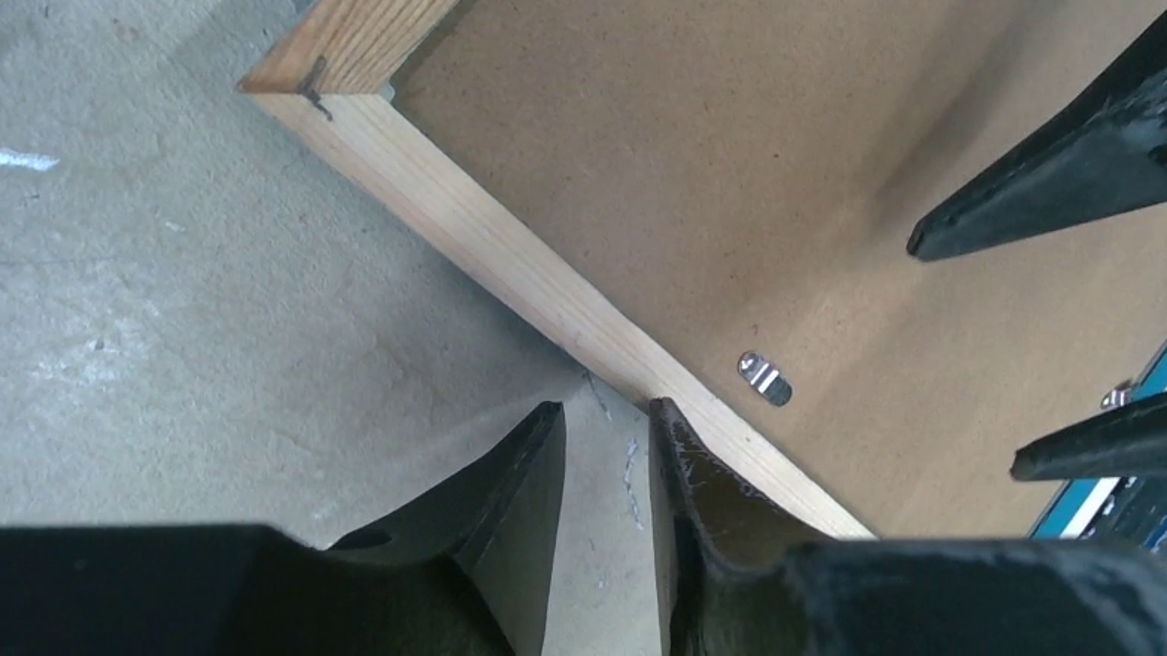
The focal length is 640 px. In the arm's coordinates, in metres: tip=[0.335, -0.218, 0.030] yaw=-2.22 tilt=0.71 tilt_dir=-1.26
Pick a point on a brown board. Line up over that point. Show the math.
Brown board: pixel (717, 105)
Spot straight below the gripper: (580, 385)
Offset right in the picture ≈ 0.032 m
Offset up in the picture ≈ 0.069 m
Picture right, in the arm's axes = (cos(yaw), sin(yaw)) = (cos(-2.22), sin(-2.22)) = (-0.605, -0.797)
Picture up, in the arm's axes = (-sin(yaw), cos(yaw)) = (0.797, -0.605)
Move = offset right · picture right + offset up · picture up = 0.032 · (-0.605, -0.797) + 0.069 · (0.797, -0.605) = (0.036, -0.067) m
Target = tip + move = (0.335, -0.218) + (0.036, -0.067) = (0.371, -0.285) m
Distance to move = √(0.036² + (-0.067)²) = 0.076 m
Lined up before moving (within 0.02 m)? 0.076 ≥ 0.02, so no
